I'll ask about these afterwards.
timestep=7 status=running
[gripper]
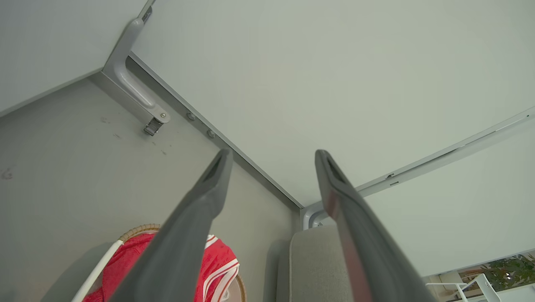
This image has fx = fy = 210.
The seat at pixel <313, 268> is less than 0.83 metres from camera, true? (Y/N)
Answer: Y
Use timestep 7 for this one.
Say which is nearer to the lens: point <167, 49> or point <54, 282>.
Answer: point <54, 282>
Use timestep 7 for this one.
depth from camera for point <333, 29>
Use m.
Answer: 0.543 metres
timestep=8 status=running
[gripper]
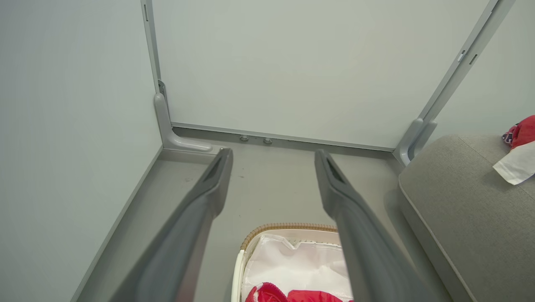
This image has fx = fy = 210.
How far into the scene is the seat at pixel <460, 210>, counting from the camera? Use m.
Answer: 0.456 metres
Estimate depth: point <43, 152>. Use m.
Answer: 0.253 metres
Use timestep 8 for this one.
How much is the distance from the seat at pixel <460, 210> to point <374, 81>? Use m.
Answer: 0.455 metres
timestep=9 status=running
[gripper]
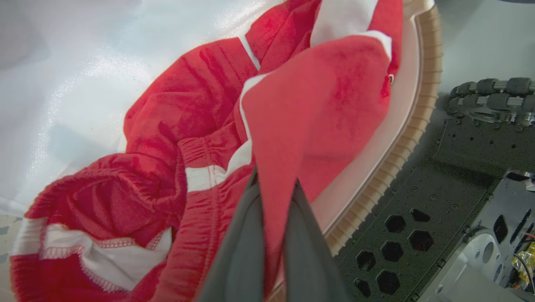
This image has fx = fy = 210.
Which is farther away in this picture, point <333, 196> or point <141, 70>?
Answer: point <141, 70>
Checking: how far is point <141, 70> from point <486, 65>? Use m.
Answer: 0.569 metres
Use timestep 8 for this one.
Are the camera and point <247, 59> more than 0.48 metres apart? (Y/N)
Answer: Y
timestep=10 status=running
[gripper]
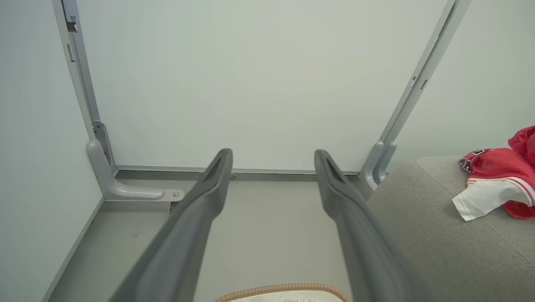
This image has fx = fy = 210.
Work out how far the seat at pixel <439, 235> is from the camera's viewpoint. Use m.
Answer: 0.426 metres
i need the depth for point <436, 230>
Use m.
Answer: 0.432 metres
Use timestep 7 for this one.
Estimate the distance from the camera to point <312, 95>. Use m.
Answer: 0.660 metres
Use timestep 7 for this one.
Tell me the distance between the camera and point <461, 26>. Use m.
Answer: 0.488 metres
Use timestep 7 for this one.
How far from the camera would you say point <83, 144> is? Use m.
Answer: 0.476 metres
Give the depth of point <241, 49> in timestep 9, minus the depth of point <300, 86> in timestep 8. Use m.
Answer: -0.539 metres
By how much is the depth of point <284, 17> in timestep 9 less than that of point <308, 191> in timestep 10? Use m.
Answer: 0.689 metres
